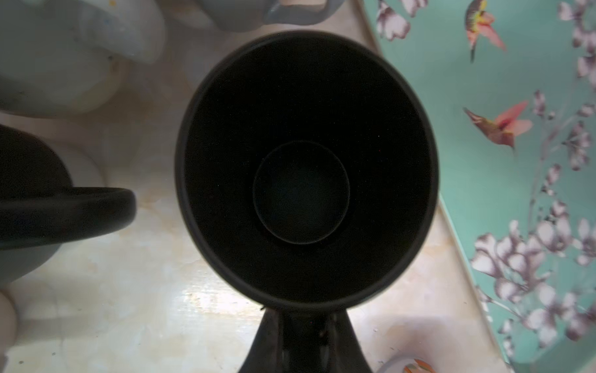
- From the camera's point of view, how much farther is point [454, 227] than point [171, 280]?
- about 2.9 cm
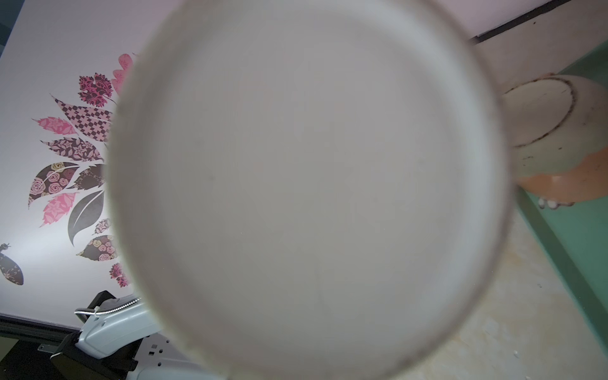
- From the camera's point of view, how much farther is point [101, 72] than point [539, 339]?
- about 39.3 cm
